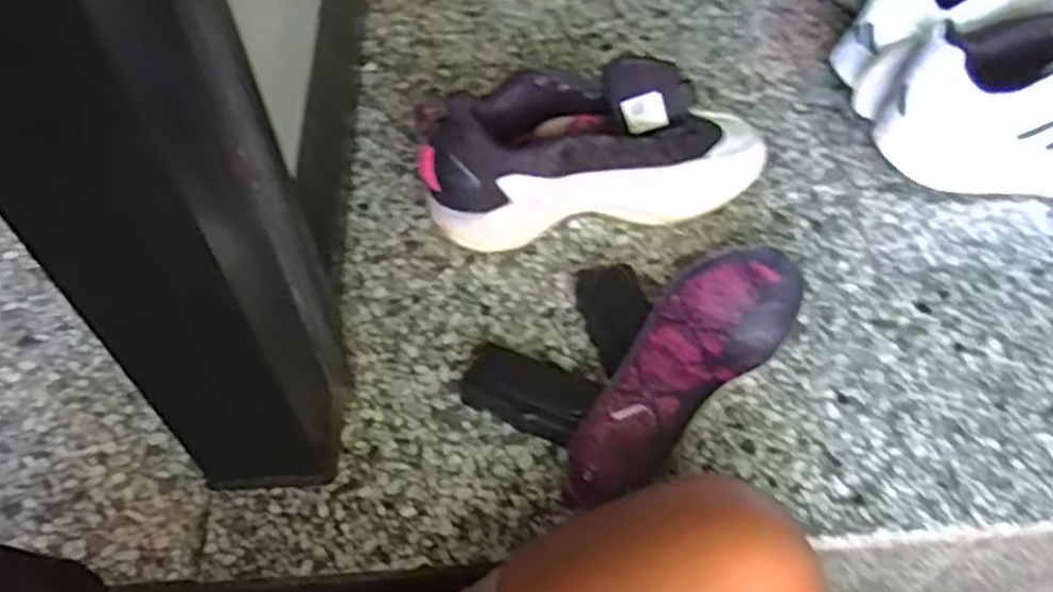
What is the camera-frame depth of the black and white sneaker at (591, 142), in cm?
63.3
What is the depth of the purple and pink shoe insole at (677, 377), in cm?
57.6
